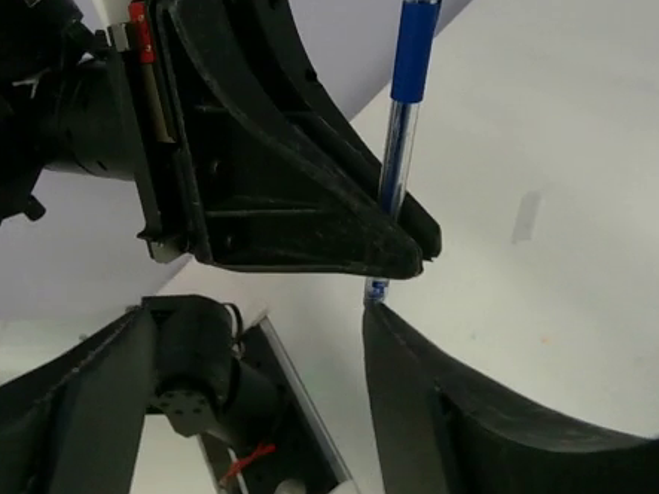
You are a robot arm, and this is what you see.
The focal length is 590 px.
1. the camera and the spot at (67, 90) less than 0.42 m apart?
Yes.
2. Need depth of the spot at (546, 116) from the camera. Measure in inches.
Approximately 19.8 in.
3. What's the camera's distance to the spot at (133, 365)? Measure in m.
0.123 m or so.
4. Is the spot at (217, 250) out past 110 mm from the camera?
Yes.
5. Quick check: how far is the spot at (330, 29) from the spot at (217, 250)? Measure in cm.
Straight line: 48.5 cm.
